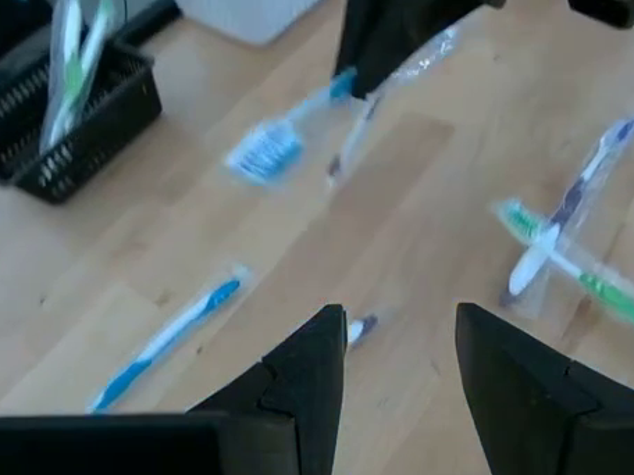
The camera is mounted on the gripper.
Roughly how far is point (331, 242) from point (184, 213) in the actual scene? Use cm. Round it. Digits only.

12

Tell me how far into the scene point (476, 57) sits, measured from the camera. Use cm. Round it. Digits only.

40

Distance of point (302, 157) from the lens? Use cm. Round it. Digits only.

38

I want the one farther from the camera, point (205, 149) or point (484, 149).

point (205, 149)

